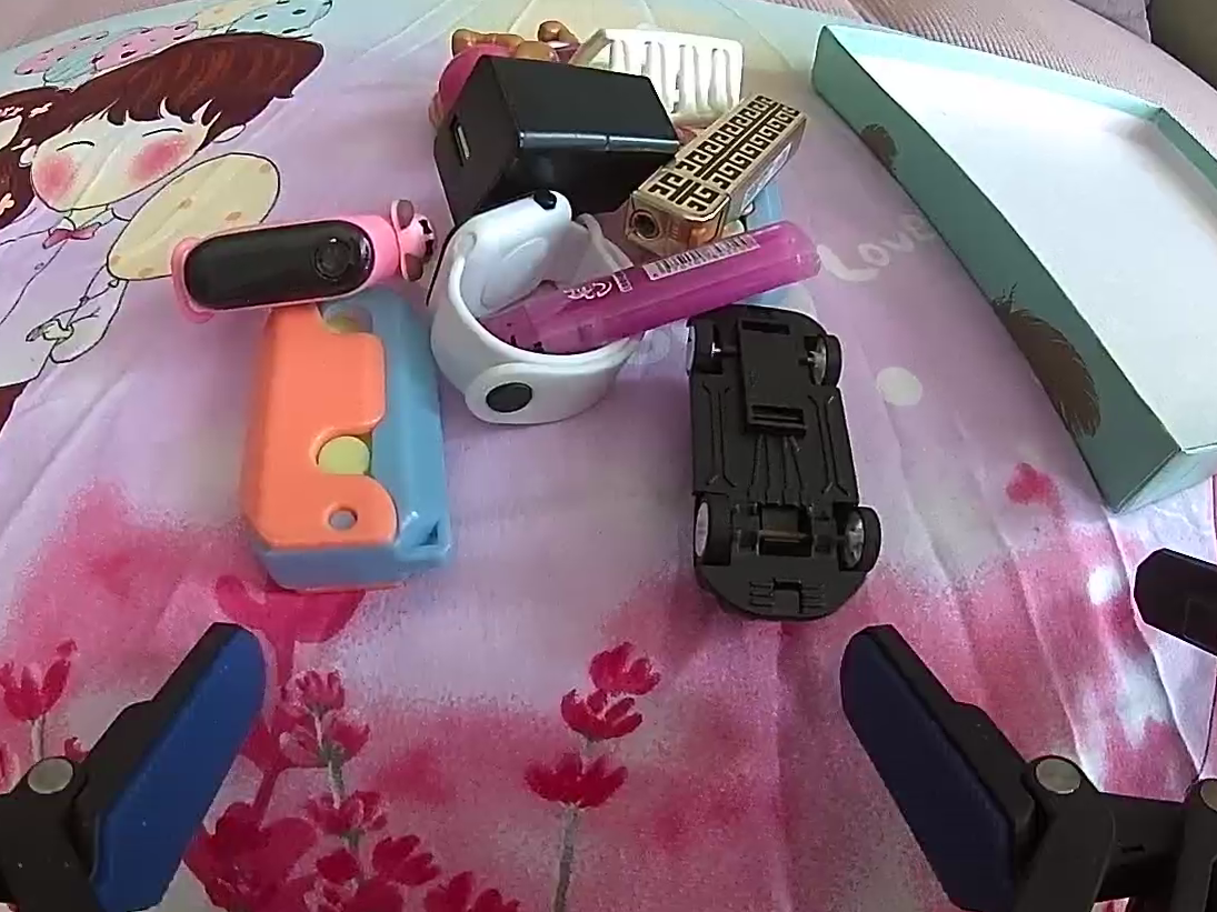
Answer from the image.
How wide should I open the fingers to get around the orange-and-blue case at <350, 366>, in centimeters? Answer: 4.0 centimeters.
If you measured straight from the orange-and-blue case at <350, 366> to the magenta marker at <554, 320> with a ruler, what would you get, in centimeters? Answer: 4.4 centimeters.
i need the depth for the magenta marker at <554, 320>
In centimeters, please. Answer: 14.6 centimeters.
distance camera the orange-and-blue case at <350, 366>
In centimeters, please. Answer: 13.9 centimeters.
